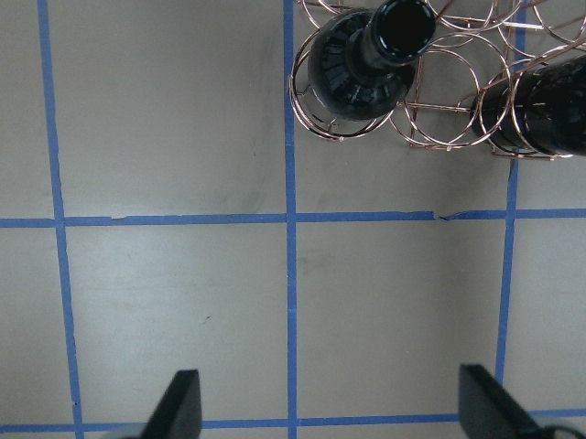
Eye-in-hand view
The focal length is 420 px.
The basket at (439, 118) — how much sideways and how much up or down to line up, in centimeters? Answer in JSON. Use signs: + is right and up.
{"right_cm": 13.6, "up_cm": 13.6}
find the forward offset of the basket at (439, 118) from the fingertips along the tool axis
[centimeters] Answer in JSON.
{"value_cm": 29.1}
